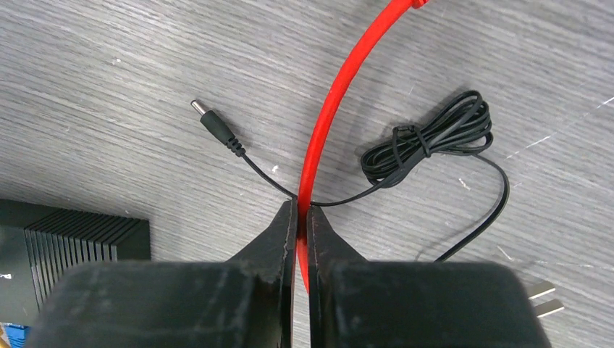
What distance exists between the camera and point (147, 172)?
170mm

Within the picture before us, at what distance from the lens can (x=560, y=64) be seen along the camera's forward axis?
5.38 inches

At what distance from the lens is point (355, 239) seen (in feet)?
0.56

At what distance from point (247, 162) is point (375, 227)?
0.08m

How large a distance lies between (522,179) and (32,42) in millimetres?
251

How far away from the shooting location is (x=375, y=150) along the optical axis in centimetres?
14.8

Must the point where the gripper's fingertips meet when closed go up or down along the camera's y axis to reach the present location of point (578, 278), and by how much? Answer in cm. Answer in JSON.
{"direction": "down", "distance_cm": 3.9}

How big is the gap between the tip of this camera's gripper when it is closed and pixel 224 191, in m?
0.05

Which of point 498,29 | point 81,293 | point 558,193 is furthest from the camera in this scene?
point 558,193

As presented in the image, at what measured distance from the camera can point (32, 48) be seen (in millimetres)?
154

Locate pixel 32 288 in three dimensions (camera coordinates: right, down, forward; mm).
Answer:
(-150, 61, 168)

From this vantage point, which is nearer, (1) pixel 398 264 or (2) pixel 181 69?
(1) pixel 398 264

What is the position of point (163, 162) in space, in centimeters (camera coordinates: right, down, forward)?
(-7.8, -0.7, 16.7)

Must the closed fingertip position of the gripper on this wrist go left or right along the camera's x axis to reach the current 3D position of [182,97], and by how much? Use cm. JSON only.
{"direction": "left", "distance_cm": 6.0}

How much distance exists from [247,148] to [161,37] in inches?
2.60

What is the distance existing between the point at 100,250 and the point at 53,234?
0.084ft

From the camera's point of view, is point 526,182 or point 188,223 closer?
point 526,182

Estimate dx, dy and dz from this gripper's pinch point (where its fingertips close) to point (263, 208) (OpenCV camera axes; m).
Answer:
(-0.022, 0.001, 0.021)

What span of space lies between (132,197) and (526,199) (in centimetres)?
21.0

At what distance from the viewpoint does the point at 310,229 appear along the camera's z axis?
0.370 feet

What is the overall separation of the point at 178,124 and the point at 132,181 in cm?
4.5

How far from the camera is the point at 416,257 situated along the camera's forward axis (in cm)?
17.2

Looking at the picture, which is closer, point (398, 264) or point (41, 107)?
point (398, 264)

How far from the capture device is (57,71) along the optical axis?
0.16m

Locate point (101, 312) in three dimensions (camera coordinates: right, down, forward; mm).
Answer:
(-21, 14, 31)

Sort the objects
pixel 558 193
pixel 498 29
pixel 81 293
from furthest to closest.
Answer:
pixel 558 193 → pixel 498 29 → pixel 81 293

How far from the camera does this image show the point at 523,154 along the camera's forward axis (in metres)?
0.15
